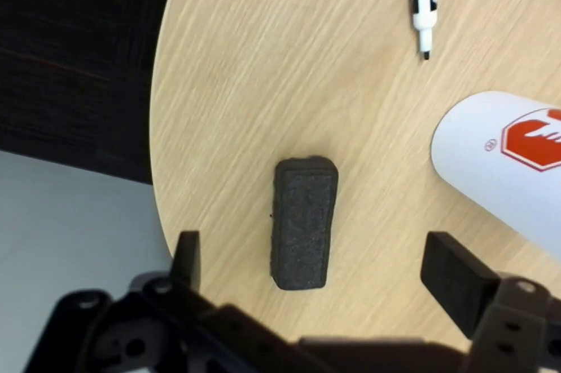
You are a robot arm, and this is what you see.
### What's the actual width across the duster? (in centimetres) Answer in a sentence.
It's about 5.0 cm across.

